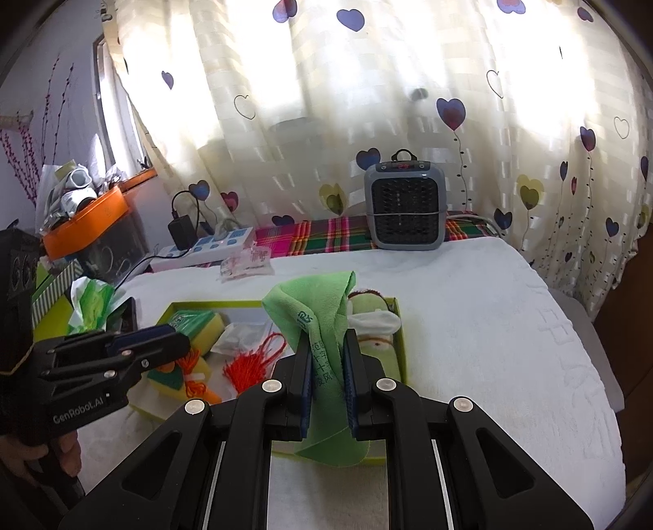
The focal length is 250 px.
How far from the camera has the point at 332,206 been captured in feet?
1.622

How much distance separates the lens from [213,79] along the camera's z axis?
30.3cm

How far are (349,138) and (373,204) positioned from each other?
0.148 metres

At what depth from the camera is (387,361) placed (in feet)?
0.558

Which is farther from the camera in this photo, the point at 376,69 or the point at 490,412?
the point at 376,69

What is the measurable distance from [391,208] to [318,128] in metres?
0.206

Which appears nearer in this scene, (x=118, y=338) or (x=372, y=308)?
(x=118, y=338)

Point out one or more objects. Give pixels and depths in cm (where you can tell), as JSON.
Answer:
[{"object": "rolled green towel", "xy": [376, 347], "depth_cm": 17.9}, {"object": "light green cloth", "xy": [323, 314], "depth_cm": 11.2}, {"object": "orange tray", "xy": [86, 219]}, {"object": "yellow-green sponge", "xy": [204, 326], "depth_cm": 23.8}]

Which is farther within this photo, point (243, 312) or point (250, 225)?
point (250, 225)

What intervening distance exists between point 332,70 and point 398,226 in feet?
0.961

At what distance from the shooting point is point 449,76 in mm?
301

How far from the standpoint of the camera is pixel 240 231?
0.489m

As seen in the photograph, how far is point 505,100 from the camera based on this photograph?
0.255 m

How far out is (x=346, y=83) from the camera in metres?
0.333

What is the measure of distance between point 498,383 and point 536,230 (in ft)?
1.499

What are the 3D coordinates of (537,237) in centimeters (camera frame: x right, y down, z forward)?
(49.5, -8.3, 42.4)

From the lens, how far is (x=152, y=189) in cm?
50.3

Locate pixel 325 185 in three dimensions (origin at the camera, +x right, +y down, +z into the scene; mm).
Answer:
(1, -170, 464)
